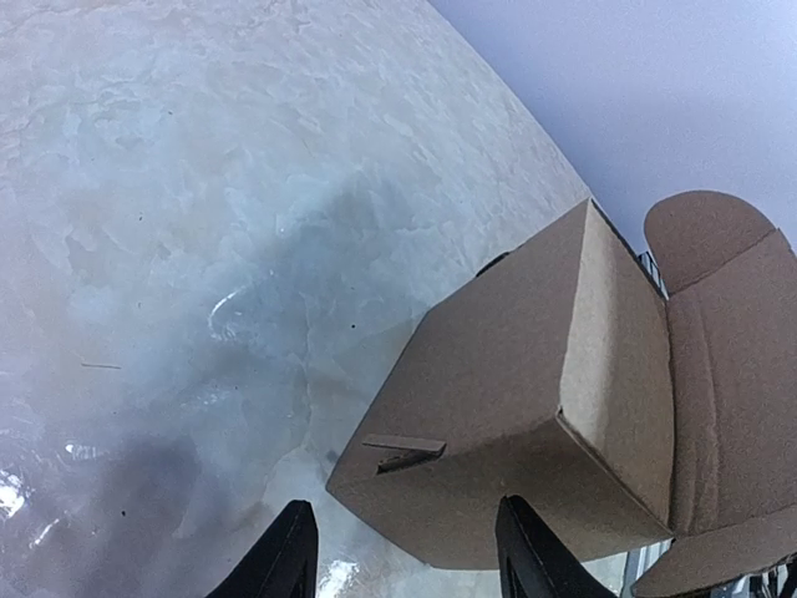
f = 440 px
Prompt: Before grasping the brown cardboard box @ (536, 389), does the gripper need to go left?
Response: no

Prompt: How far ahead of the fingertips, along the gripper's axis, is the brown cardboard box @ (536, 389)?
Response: 0.011 meters ahead.

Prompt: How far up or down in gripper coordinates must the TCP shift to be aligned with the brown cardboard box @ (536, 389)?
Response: The gripper should go 0.029 meters up.

